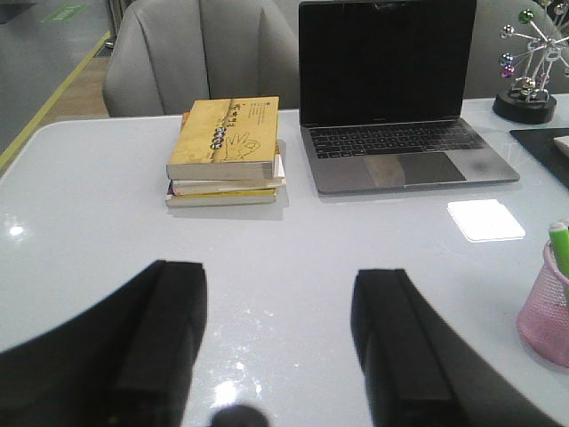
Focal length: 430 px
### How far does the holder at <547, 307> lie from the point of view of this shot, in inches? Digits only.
15.6

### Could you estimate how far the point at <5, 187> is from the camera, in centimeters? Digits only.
65.5

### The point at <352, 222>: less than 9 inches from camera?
No.

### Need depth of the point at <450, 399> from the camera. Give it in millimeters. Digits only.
70

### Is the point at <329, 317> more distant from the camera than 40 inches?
No.

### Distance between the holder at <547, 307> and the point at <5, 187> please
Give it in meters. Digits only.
0.711

